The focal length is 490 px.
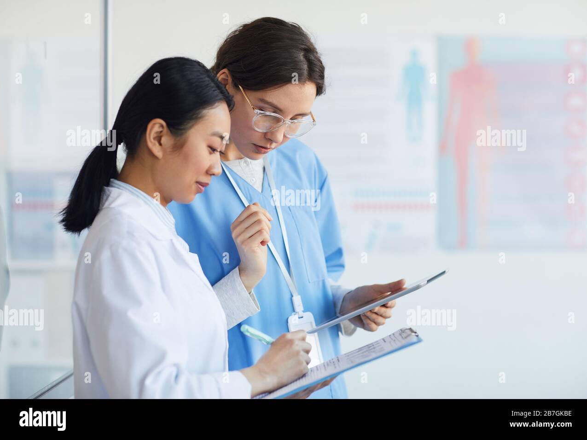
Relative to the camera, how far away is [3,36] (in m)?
1.79

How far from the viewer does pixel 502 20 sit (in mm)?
2665

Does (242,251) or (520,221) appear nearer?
(242,251)

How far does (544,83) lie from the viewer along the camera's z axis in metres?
2.68

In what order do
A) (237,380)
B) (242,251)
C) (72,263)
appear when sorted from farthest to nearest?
(72,263)
(242,251)
(237,380)

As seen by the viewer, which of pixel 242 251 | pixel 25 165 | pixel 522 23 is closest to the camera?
pixel 242 251

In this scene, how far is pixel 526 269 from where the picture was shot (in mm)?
2762

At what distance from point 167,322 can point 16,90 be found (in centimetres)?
145

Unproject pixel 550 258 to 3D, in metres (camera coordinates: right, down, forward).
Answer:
(1.44, 0.22, 2.76)

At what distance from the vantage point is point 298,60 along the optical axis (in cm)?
123

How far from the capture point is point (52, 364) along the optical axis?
1.95 meters

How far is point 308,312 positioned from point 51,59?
1.64m

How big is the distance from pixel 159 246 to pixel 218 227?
0.43 metres

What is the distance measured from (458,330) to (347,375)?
2.22ft

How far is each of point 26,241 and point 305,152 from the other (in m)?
1.11

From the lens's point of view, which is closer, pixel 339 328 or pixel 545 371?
pixel 339 328

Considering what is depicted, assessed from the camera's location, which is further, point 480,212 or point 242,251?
point 480,212

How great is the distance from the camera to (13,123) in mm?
1804

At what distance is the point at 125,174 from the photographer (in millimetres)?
943

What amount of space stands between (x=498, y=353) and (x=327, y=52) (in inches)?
75.8

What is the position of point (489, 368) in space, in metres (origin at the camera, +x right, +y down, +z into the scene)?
(1.11, 0.84, 2.79)

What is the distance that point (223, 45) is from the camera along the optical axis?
1.33 meters

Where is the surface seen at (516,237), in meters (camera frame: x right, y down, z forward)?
(1.24, 0.10, 2.74)
